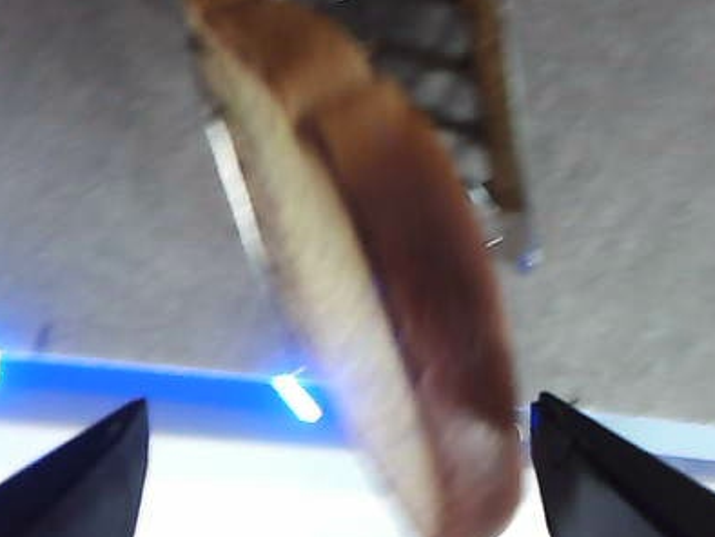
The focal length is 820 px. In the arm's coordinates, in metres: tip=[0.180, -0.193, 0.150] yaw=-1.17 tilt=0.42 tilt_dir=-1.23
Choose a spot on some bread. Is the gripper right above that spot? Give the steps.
Bread: pixel (363, 256)
Spot straight below the gripper: (147, 196)
Offset right in the image ≈ 0.014 m
Offset up in the image ≈ 0.021 m (measured parallel to the ground, though from here the point appears below the landing spot)
Image right, in the arm's axes = (cos(yaw), sin(yaw)) = (cos(-1.17), sin(-1.17)) = (0.390, -0.921)
Image up, in the arm's axes = (-sin(yaw), cos(yaw)) = (0.921, 0.390)
Move = offset right × image right + offset up × image up = 0.014 × (0.390, -0.921) + 0.021 × (0.921, 0.390) = (0.025, -0.005) m
Target = tip + move = (0.180, -0.193) + (0.025, -0.005) = (0.205, -0.198) m
Distance to move = √(0.025² + (-0.005)²) = 0.025 m
Lined up (within 0.02 m)? 0.025 ≥ 0.02, so no
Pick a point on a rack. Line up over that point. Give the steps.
Rack: pixel (485, 93)
Spot straight below the gripper: (147, 196)
Offset right in the image ≈ 0.113 m
Offset up in the image ≈ 0.021 m
Image right, in the arm's axes = (cos(yaw), sin(yaw)) = (cos(-1.17), sin(-1.17)) = (0.390, -0.921)
Image up, in the arm's axes = (-sin(yaw), cos(yaw)) = (0.921, 0.390)
Move = offset right × image right + offset up × image up = 0.113 × (0.390, -0.921) + 0.021 × (0.921, 0.390) = (0.063, -0.096) m
Target = tip + move = (0.180, -0.193) + (0.063, -0.096) = (0.243, -0.289) m
Distance to move = √(0.063² + (-0.096)²) = 0.115 m
Already lined up (within 0.02 m)? 0.115 ≥ 0.02, so no
